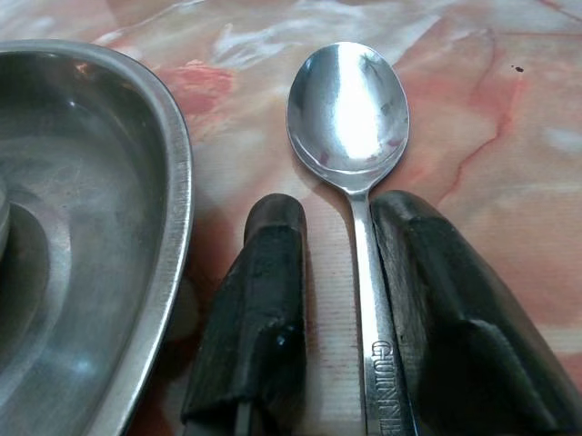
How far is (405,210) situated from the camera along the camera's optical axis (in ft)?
0.261

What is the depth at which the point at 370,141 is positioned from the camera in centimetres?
11.5

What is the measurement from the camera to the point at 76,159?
0.127 metres

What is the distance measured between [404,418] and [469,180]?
74 mm

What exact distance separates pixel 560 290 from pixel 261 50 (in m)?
0.150

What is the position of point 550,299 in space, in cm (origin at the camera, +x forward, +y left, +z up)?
(8.8, -6.4, -2.1)

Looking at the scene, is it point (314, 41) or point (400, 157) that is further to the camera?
point (314, 41)

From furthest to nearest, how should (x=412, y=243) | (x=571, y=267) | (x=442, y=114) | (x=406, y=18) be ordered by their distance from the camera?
(x=406, y=18) > (x=442, y=114) > (x=571, y=267) > (x=412, y=243)

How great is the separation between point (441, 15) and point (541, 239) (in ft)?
0.372

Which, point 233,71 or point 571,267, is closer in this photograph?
point 571,267

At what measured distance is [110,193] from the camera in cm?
11.7

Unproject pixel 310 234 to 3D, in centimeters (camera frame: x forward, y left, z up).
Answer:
(10.7, -0.7, -0.6)

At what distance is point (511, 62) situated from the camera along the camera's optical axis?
142mm

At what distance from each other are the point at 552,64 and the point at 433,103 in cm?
4.5

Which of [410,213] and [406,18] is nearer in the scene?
[410,213]

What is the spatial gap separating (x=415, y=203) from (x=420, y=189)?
3.5 cm

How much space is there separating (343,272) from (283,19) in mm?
140

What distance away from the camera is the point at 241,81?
6.50 inches

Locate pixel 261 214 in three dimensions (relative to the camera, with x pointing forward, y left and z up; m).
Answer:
(0.087, 0.006, 0.000)

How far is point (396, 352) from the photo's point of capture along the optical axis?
7.7 centimetres

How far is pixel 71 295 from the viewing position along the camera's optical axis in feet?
0.339

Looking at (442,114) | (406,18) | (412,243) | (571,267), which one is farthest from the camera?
(406,18)

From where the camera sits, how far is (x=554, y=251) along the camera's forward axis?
3.73 inches
